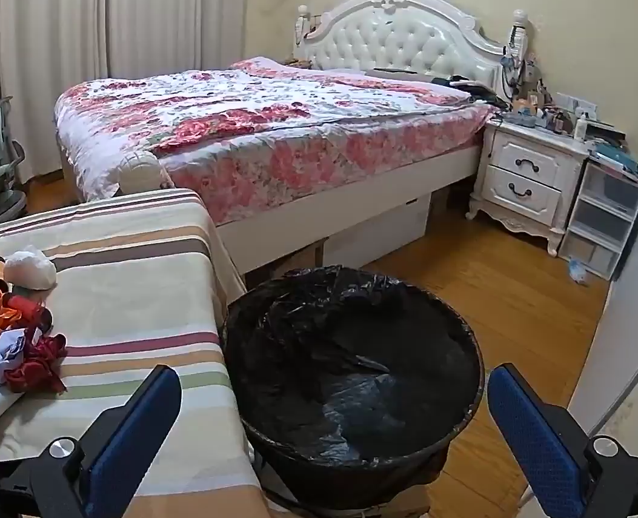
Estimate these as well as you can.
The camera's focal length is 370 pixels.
- the point at (71, 424) depth value: 18.7cm.
- camera proximity the point at (216, 222) vs the point at (88, 66): The point at (216, 222).
- camera depth of the point at (309, 325): 43.5cm.
- estimated depth of the point at (199, 480): 17.4cm.
- lens-to-point at (495, 102) distance: 168.5cm.
- the point at (71, 424) to the point at (309, 325) dist: 29.3cm.
- range to the point at (440, 31): 189.3cm.
